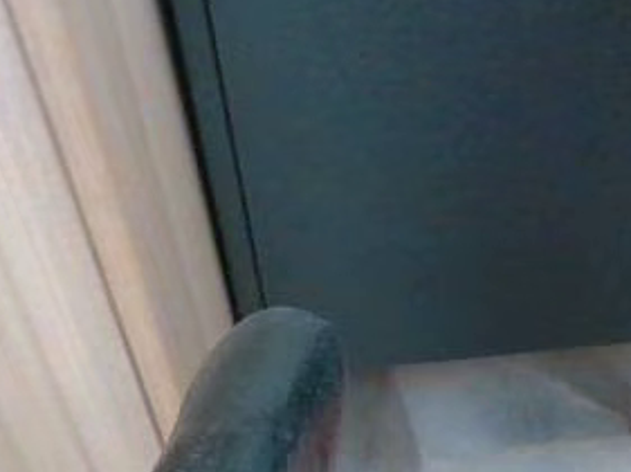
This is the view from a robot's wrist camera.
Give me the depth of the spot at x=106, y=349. Approximately 44.0cm
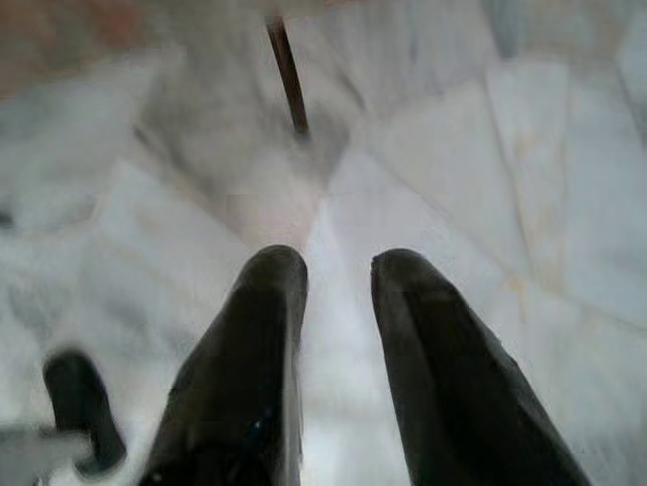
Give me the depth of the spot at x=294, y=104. Approximately 56.3cm
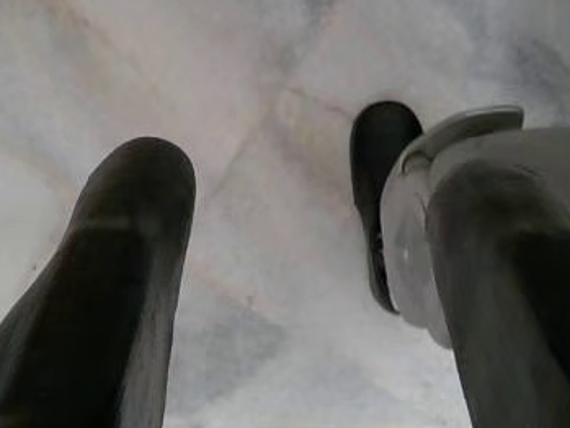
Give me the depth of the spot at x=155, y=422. Approximately 8.2cm
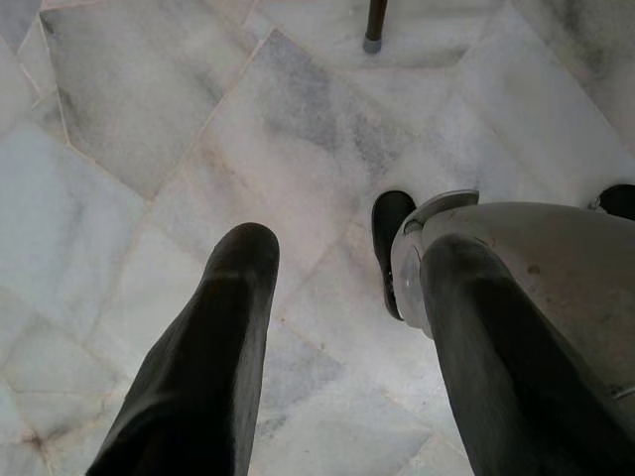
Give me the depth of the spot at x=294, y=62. Approximately 60.1cm
